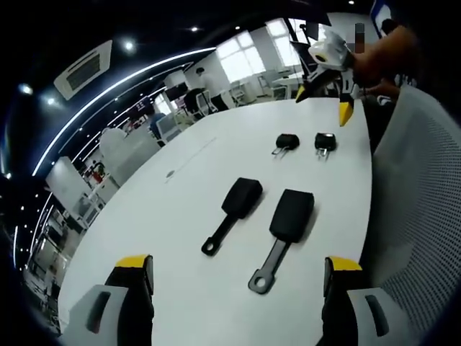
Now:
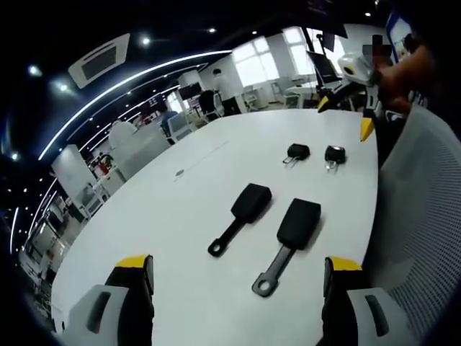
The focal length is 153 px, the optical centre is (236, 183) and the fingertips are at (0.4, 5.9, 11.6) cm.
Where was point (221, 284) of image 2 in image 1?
[217, 283]
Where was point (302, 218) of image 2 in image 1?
[294, 209]
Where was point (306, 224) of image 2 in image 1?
[299, 215]
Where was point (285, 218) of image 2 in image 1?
[277, 210]
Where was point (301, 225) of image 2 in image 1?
[294, 217]
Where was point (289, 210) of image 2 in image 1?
[281, 202]
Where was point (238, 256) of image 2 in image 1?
[232, 253]
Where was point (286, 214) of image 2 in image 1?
[277, 206]
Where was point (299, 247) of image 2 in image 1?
[294, 240]
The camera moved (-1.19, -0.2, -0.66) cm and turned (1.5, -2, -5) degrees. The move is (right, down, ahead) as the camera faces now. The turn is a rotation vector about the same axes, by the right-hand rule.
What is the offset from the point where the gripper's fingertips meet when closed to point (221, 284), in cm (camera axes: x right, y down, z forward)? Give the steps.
In image 1: (217, 283)
Lens distortion: too large to triangulate
Depth by eye ≈ 19.5 cm
Right of the camera ≈ -2.3 cm
Down from the camera ≈ 15.3 cm
From the fingertips = (right, down, depth) - fingertips = (-2.3, 15.3, 19.5) - (0.4, 5.9, 11.6) = (-2.7, 9.4, 7.9) cm
Between the fingers? no
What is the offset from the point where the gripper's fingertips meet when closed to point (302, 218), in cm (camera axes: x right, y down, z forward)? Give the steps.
In image 1: (294, 209)
Lens distortion: small
Corrected for the turn = (294, 209) rotated by (-1.5, 2, 5) degrees = (298, 219)
Shift in x = 298 - 302 = -4 px, too small to triangulate
Depth by eye ≈ 20.7 cm
Right of the camera ≈ 9.6 cm
Down from the camera ≈ 5.1 cm
From the fingertips = (right, down, depth) - fingertips = (9.6, 5.1, 20.7) - (0.4, 5.9, 11.6) = (9.2, -0.8, 9.1) cm
Between the fingers? no
